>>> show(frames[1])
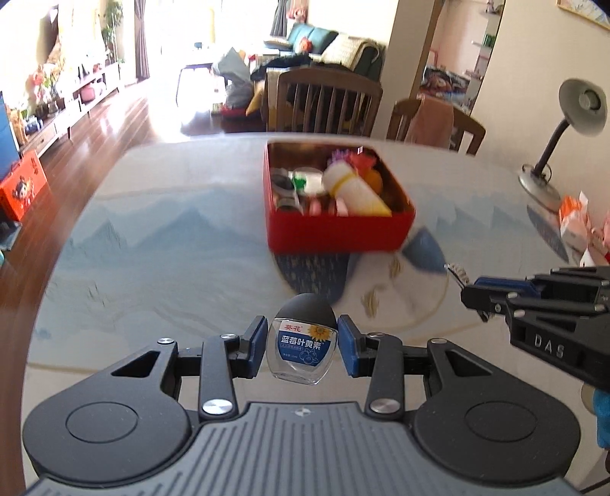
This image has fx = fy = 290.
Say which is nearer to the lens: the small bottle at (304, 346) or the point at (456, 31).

the small bottle at (304, 346)

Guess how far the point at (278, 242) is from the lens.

about 33.4 centimeters

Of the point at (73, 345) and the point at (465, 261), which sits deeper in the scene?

the point at (465, 261)

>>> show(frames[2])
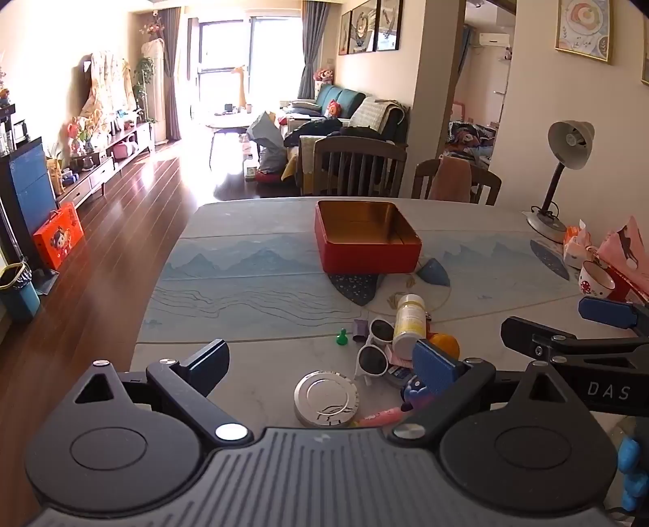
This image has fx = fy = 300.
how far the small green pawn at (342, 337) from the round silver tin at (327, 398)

about 10.8 centimeters

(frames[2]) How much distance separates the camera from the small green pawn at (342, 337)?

about 42.1 centimeters

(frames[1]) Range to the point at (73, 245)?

about 30.9 centimeters

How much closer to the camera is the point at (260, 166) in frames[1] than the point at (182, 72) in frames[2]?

320.4 centimeters

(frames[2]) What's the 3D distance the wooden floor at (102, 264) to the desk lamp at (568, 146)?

about 245.4 centimeters

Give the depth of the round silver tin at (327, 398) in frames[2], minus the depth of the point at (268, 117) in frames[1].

-145.5 centimeters

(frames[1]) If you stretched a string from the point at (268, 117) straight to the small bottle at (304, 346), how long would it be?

about 192.8 centimeters

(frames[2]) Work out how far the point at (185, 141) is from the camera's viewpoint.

about 413.7 centimeters

